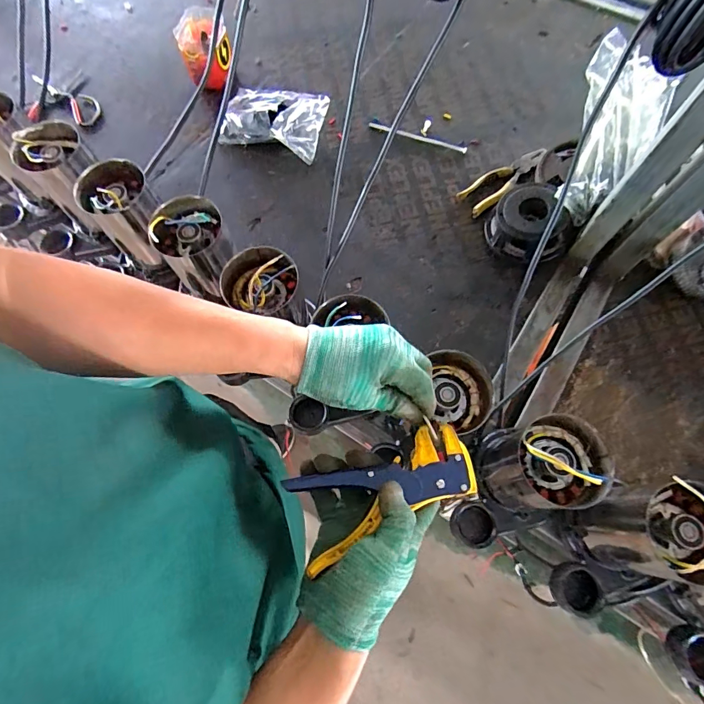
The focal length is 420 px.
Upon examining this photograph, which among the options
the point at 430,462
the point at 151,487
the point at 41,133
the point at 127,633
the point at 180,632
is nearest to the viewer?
the point at 127,633

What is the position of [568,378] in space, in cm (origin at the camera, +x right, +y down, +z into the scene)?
(32.0, 3.9, 61.6)

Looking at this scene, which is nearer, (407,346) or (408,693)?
(407,346)

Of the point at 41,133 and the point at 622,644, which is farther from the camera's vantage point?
the point at 622,644

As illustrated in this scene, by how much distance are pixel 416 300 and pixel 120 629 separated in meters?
0.563

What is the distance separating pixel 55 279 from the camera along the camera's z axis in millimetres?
323

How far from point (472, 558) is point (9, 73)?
1.594m

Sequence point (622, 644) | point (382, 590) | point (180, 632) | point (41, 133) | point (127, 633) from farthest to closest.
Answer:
point (622, 644)
point (41, 133)
point (382, 590)
point (180, 632)
point (127, 633)

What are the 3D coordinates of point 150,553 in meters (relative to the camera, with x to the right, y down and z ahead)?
(-0.113, 0.113, 0.234)

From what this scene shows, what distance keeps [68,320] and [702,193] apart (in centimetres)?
67.4

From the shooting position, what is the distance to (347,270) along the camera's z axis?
0.694m

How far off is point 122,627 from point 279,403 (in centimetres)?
117.1

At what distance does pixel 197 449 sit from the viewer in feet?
1.128

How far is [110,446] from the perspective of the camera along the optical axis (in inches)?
10.47

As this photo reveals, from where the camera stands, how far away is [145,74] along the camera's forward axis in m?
0.858

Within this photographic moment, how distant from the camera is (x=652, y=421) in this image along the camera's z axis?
597mm

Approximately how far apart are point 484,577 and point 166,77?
1.468 meters

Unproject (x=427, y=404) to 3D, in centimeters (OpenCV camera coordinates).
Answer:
(6.9, 4.8, 38.4)

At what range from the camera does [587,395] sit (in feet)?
2.009

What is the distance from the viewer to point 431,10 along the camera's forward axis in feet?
2.897

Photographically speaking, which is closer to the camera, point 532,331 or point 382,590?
point 382,590

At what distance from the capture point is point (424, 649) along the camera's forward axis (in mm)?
1155

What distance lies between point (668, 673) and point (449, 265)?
1.209 m
